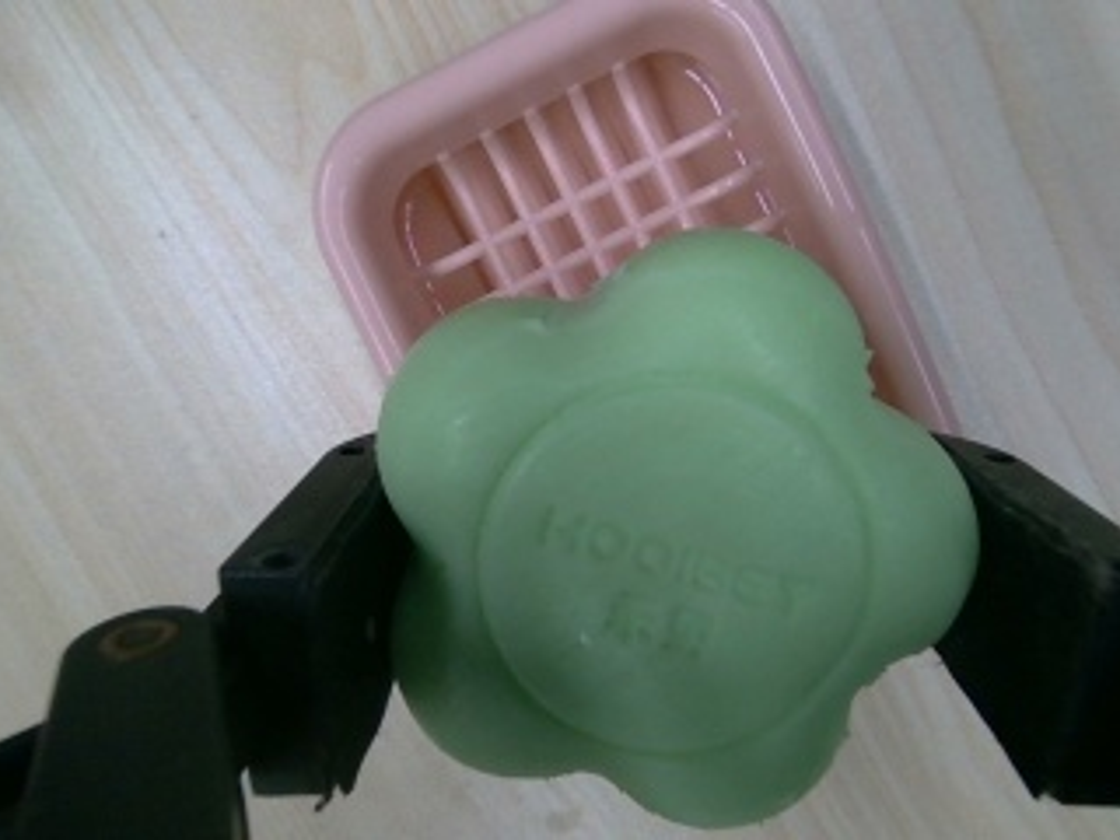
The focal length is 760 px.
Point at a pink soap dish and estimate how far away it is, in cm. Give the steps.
Pixel: (617, 131)
Opposite edges: (323, 161), (869, 217)
Span in the image = √((869 - 323)² + (217 - 161)²) = 549 px
Real span ≈ 9.2 cm
Depth = focal length · real span / span in the image = 760 · 9.2 / 549 = 12.7 cm
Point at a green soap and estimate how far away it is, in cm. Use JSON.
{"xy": [687, 519], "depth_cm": 6.8}
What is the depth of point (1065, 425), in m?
0.158
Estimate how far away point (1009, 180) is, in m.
0.153
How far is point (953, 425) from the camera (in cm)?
13.1
